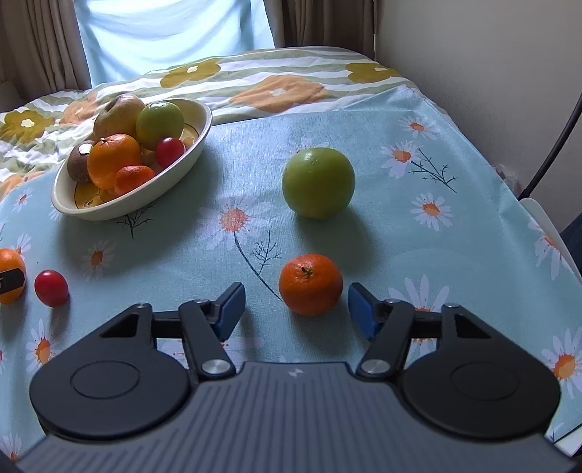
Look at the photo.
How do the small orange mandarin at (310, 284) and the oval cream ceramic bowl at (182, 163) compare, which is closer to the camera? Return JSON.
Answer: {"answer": "small orange mandarin"}
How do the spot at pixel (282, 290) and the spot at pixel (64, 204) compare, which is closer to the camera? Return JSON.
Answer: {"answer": "spot at pixel (282, 290)"}
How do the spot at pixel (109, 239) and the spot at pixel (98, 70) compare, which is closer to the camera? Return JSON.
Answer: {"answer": "spot at pixel (109, 239)"}
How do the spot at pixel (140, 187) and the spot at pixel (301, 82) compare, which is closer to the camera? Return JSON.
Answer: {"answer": "spot at pixel (140, 187)"}
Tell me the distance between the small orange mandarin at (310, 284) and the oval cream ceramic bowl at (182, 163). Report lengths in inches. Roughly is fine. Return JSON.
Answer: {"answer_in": 6}
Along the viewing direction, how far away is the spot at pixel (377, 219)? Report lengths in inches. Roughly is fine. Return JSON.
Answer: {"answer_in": 8}
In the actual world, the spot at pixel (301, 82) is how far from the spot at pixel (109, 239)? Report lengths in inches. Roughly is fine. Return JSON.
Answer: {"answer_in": 30}
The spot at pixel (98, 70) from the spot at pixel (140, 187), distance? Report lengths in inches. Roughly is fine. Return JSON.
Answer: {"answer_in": 65}
